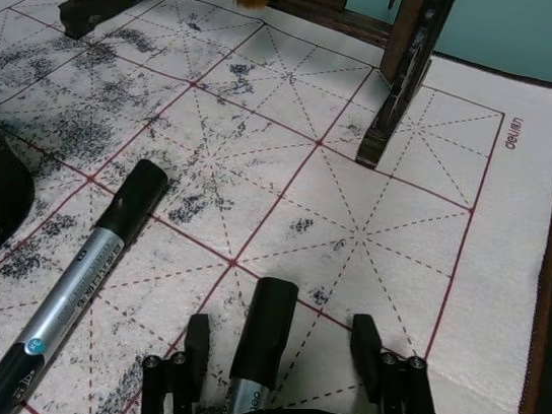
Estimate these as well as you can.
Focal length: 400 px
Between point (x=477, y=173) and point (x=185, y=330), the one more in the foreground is point (x=185, y=330).
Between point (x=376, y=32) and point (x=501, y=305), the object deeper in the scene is point (x=376, y=32).
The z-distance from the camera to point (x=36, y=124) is 25 centimetres.
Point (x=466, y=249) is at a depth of 22 centimetres.
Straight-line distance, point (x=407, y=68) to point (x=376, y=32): 4 centimetres.
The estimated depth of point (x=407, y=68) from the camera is 22 centimetres.
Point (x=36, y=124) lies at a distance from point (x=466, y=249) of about 27 centimetres.
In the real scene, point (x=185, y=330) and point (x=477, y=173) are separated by 20 centimetres, point to point.
